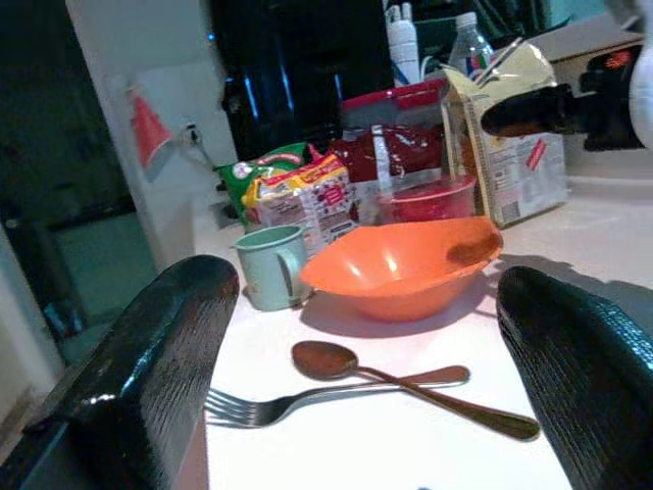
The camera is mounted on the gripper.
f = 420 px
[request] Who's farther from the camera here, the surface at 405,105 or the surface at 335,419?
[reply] the surface at 405,105
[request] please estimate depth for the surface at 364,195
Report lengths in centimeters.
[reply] approximately 59.6 centimetres
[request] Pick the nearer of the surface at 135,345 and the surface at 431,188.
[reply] the surface at 135,345
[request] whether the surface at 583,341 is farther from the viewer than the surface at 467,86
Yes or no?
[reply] no
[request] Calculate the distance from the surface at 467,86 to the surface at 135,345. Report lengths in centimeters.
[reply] approximately 56.9 centimetres
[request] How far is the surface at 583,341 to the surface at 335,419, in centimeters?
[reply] approximately 23.5 centimetres
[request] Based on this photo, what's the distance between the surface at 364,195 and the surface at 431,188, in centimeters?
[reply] approximately 10.0 centimetres
